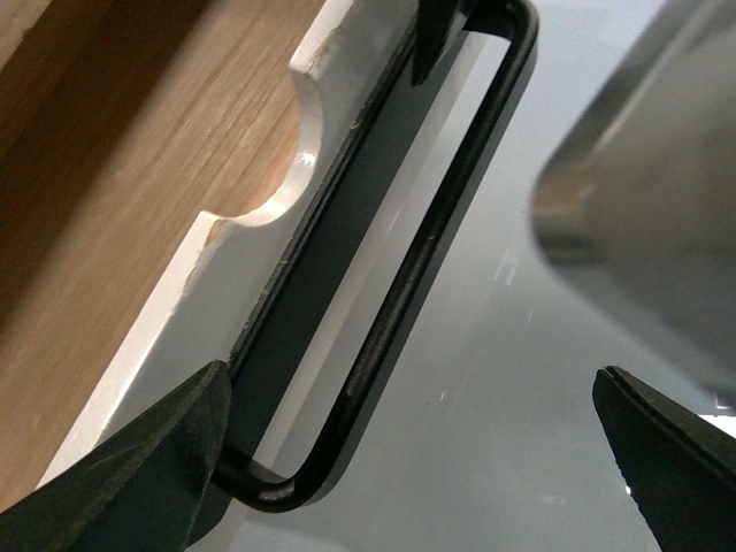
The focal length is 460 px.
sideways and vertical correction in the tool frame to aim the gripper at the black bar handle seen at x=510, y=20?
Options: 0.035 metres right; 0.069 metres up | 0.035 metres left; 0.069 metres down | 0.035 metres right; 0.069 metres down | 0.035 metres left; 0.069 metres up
0.035 metres right; 0.069 metres up
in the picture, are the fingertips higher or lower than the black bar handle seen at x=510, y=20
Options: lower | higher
lower
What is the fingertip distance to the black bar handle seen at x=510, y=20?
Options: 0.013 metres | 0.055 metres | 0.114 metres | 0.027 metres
0.114 metres
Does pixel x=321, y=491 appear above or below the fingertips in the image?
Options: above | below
below
